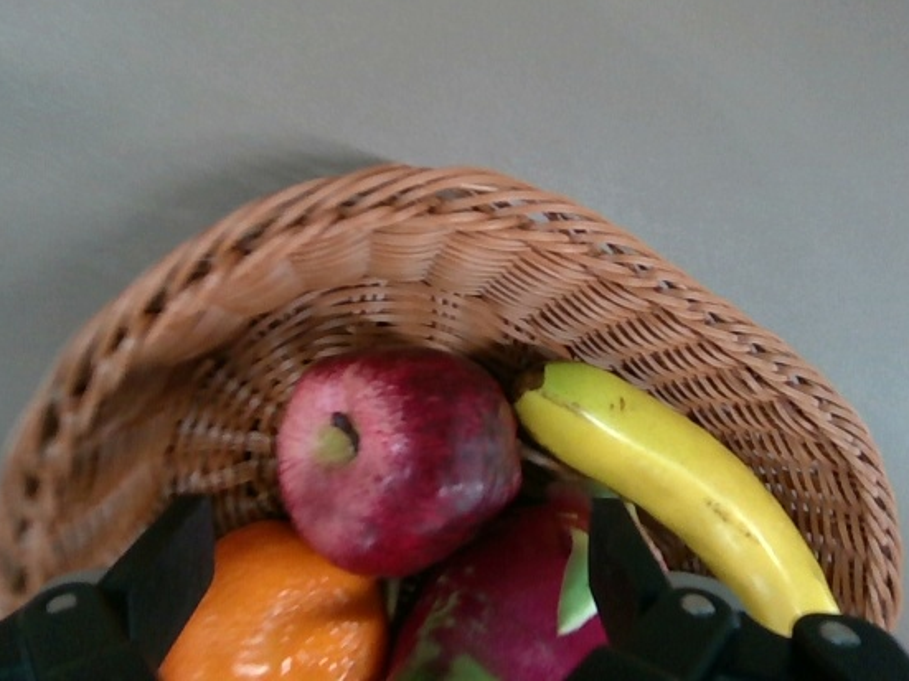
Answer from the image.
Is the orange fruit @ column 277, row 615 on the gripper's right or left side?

left

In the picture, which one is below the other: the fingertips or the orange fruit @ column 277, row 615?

the orange fruit @ column 277, row 615

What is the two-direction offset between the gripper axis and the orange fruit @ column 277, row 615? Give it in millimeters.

left 38 millimeters and down 35 millimeters

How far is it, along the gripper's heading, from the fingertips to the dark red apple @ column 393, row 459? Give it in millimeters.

15 millimeters

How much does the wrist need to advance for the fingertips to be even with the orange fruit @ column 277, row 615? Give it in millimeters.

20 millimeters

